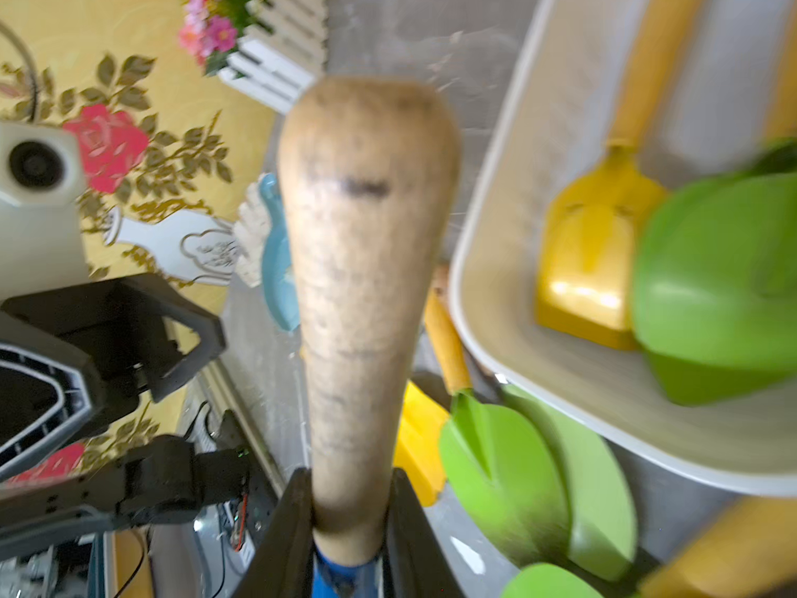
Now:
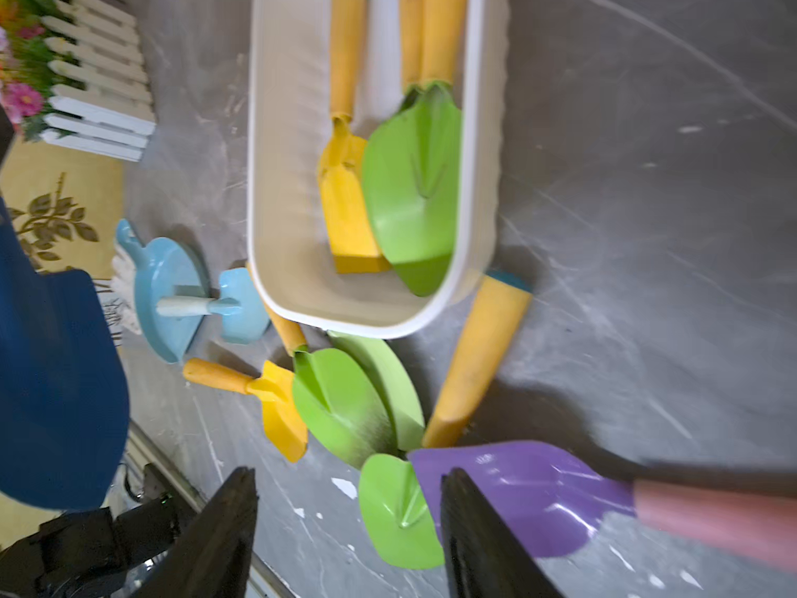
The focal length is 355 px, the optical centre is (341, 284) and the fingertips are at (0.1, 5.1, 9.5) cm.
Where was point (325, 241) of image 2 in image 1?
[531, 281]
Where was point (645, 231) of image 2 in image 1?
out of view
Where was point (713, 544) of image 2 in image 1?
out of view
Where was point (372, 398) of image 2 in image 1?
[552, 488]
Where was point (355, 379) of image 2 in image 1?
[535, 457]
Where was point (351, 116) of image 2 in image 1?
[639, 148]
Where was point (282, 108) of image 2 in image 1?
[538, 116]
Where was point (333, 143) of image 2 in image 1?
[601, 176]
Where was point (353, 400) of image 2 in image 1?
[526, 480]
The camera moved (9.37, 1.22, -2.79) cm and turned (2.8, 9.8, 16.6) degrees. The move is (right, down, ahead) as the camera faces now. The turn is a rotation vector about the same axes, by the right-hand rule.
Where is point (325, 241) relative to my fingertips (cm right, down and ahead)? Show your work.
Match in image 1: (531, 281)
Lens distortion: small
Corrected for the turn = (531, 281) rotated by (-2.8, -9.8, -16.6) degrees = (454, 256)
Parallax in x = 454 − 325 = 129 px
Pixels from centre = 454 − 341 = 113 px
Depth = (focal length × move right − pixels from centre × move ahead) ÷ parallax = (355 × 9.37 − 113 × (-2.79)) ÷ 129 = (3326.35 − (-315.27)) ÷ 129 = 3641.62 ÷ 129 = 28.2 cm
Right of the camera ≈ -1.3 cm
Down from the camera ≈ -3.2 cm
From the fingertips = (right, down, depth) − fingertips = (-1.3, -3.2, 28.2) − (0.1, 5.1, 9.5) = (-1.4, -8.3, 18.7) cm
Would closing now pinch that exact spot? no
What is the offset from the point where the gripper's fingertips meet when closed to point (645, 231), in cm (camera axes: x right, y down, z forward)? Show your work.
Match in image 1: out of view, so can't triangulate
Estimated depth ≈ 16.2 cm
Right of the camera = (x − centre x) × depth ÷ focal length = (645 − 341) × 16.2 ÷ 355 = 13.9 cm
Down from the camera = (y − centre y) × depth ÷ focal length = (231 − 284) × 16.2 ÷ 355 = -2.4 cm
From the fingertips = (right, down, depth) − fingertips = (13.9, -2.4, 16.2) − (0.1, 5.1, 9.5) = (13.8, -7.5, 6.7) cm
Would closing now pinch that exact spot? no
